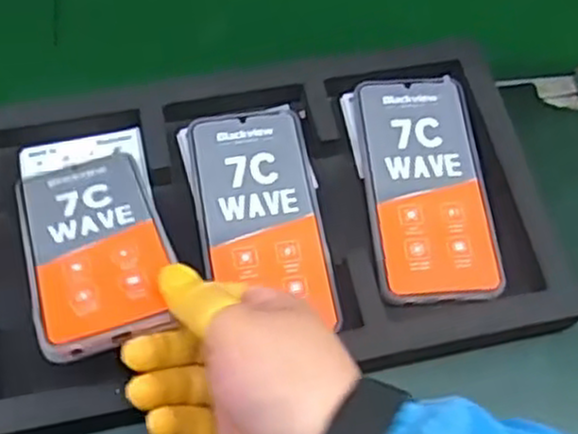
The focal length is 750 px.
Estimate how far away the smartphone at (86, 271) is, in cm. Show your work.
Edges: (62, 168), (113, 348)
Real size across the line of sight ≈ 11.0 cm
Apparent size = √((113 - 62)² + (348 - 168)²) = 187 px
Depth = focal length · real size / apparent size = 750 · 11.0 / 187 = 44.1 cm
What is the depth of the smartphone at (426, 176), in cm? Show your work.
Edges: (401, 80), (447, 300)
Real size across the line of sight ≈ 15.0 cm
Apparent size = √((447 - 401)² + (300 - 80)²) = 225 px
Depth = focal length · real size / apparent size = 750 · 15.0 / 225 = 50.0 cm
